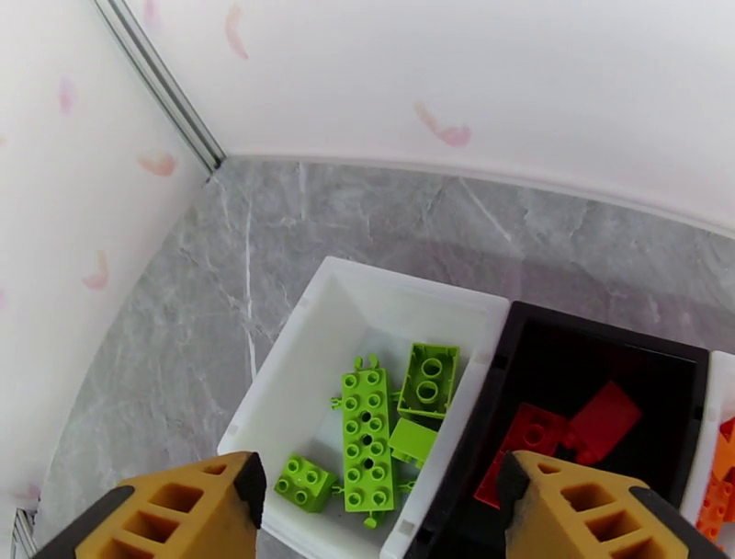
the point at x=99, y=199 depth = 17.3 inches.
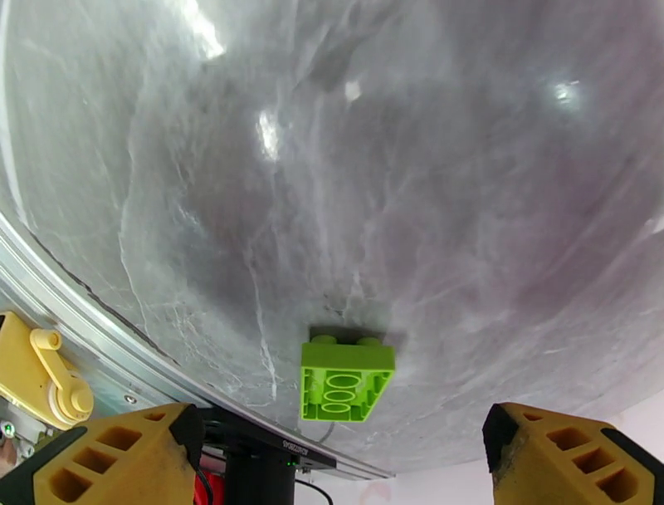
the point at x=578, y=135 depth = 2.4 inches.
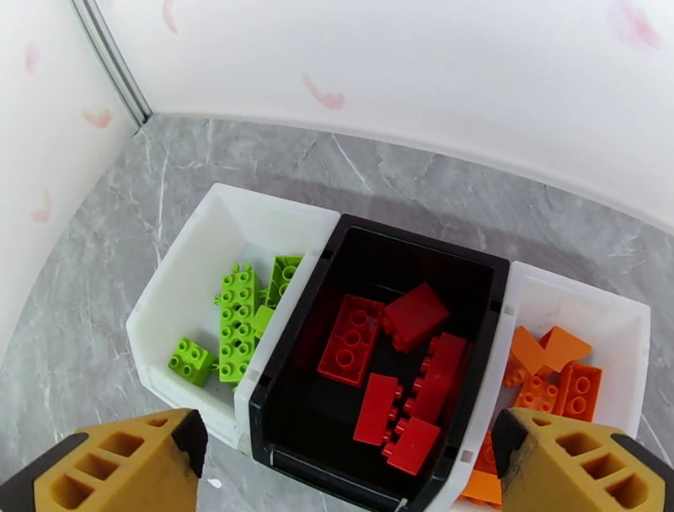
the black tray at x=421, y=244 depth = 8.9 inches.
